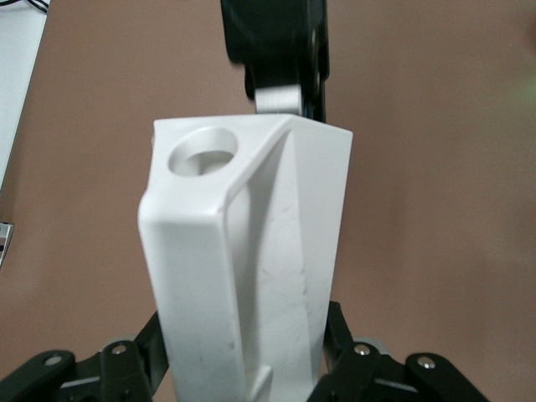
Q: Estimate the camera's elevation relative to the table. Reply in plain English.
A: The camera is at 0.552 m.
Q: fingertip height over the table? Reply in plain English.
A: The drop is 0.381 m.
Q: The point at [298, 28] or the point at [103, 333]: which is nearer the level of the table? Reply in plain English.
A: The point at [103, 333] is lower.
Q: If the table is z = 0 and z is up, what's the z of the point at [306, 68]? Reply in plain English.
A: Its height is 0.364 m.
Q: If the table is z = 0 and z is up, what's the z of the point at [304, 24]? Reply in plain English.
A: It's 0.389 m up.
